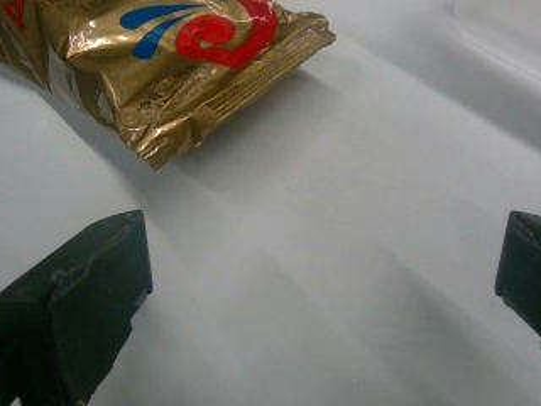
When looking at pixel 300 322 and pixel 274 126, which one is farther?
pixel 274 126

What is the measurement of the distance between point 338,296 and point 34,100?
0.165m

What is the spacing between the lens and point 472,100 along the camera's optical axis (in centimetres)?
16.3

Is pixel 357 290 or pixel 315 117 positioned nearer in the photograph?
pixel 357 290

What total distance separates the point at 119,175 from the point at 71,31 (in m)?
0.055

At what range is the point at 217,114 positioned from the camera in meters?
0.124

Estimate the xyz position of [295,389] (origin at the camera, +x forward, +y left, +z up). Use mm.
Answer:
(112, -8, -57)

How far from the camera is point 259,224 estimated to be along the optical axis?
139 millimetres

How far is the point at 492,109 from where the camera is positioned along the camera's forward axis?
16.0 centimetres

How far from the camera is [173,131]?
116 millimetres

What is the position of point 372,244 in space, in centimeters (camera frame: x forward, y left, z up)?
(13.2, -3.7, -1.5)

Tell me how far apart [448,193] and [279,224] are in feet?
0.221

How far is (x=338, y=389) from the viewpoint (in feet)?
0.363

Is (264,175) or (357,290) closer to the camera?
(357,290)

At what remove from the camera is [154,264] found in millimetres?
134

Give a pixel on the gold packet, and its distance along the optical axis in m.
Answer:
(153, 58), 0.121 m

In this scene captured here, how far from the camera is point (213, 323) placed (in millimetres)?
123

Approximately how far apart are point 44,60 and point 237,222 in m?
0.095
